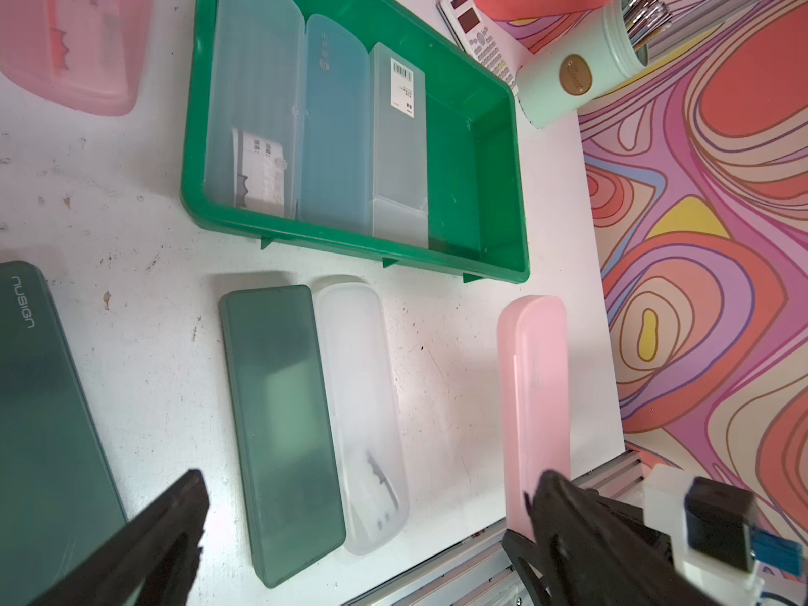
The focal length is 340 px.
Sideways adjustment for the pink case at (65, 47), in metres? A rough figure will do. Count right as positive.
-0.19

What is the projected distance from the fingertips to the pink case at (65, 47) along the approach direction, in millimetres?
194

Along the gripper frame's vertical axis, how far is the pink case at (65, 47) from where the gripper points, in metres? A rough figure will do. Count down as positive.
-0.12

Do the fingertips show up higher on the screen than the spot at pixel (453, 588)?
yes

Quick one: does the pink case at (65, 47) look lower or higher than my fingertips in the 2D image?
higher

